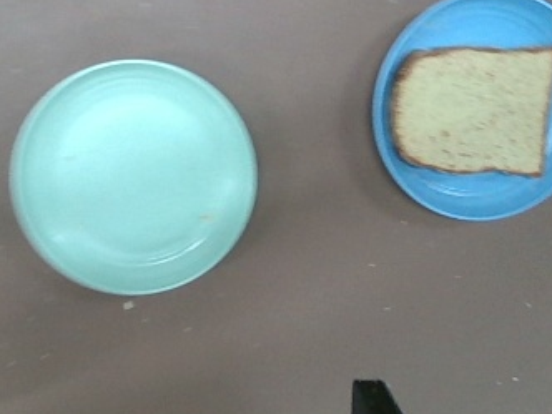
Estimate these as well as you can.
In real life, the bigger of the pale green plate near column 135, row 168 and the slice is the pale green plate.
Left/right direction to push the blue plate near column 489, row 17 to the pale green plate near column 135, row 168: left.
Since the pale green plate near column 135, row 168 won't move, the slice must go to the left in the image to meet it.
